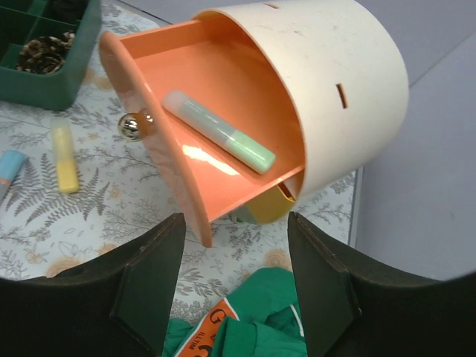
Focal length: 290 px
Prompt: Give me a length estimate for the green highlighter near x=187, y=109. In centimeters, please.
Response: 11.8

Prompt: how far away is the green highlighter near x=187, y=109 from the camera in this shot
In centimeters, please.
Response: 26.6

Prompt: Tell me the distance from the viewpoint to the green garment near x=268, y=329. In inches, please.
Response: 12.4

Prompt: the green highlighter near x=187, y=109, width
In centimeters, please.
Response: 2.2

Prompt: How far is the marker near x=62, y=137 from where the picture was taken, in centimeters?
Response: 40.2

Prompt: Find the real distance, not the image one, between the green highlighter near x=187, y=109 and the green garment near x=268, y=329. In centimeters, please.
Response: 24.4

